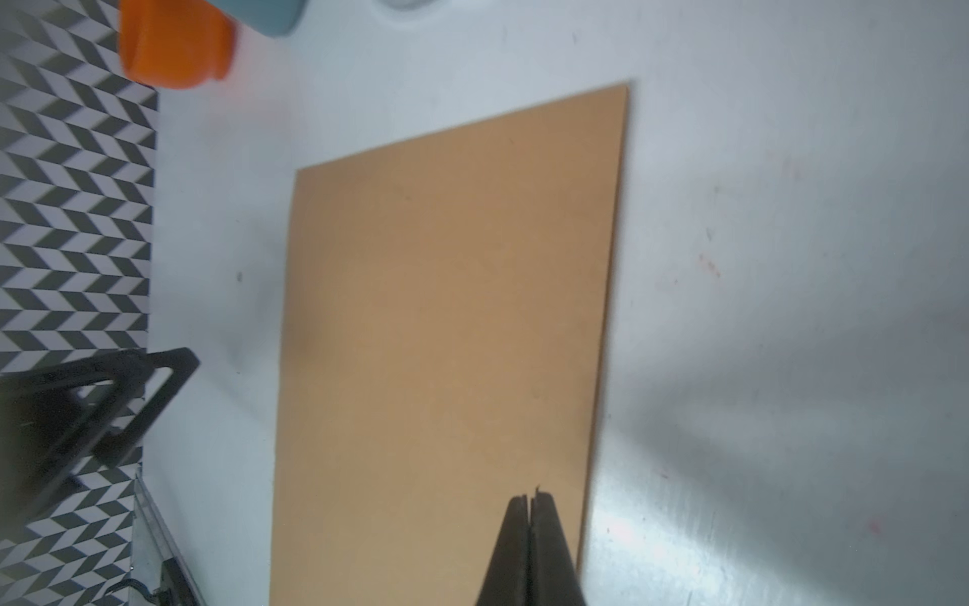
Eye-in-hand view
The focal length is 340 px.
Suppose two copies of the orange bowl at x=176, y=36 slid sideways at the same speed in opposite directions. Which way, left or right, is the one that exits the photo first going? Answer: Left
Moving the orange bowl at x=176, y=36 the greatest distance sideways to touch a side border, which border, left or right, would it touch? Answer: Right
